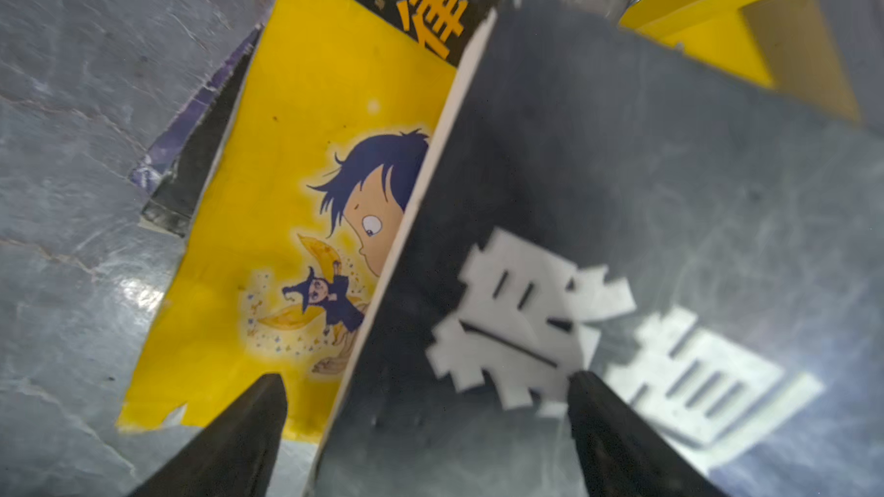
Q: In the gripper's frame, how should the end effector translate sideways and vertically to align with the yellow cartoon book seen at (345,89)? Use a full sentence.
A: Aligning the claw with the yellow cartoon book seen at (345,89) in gripper coordinates takes 2.3 cm to the left and 7.1 cm up.
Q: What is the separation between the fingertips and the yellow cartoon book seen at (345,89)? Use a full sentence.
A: The gap between the jaw tips and the yellow cartoon book seen at (345,89) is about 9.2 cm.
